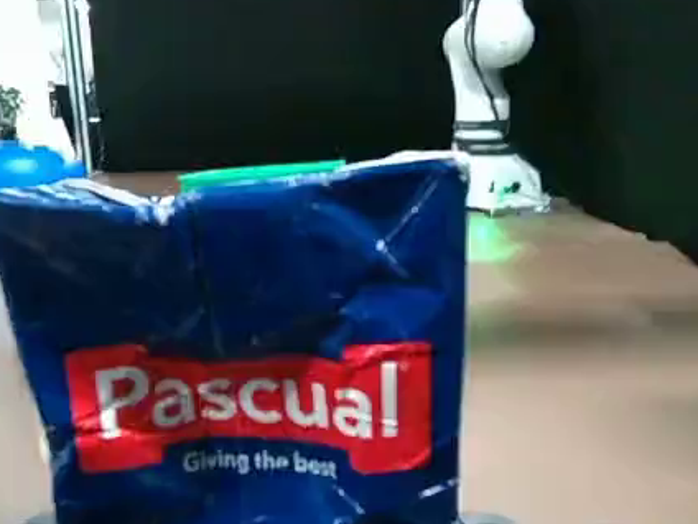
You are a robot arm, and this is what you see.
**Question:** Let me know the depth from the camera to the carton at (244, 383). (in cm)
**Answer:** The camera is 8.5 cm from the carton at (244, 383).

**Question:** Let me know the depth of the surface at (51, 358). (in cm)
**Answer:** The camera is 8.4 cm from the surface at (51, 358).

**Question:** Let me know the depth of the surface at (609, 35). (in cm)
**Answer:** The camera is 122.8 cm from the surface at (609, 35).

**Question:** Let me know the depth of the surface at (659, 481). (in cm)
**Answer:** The camera is 46.0 cm from the surface at (659, 481).

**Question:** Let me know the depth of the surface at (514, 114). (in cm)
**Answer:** The camera is 139.6 cm from the surface at (514, 114).

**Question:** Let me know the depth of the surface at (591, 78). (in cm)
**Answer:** The camera is 128.2 cm from the surface at (591, 78).

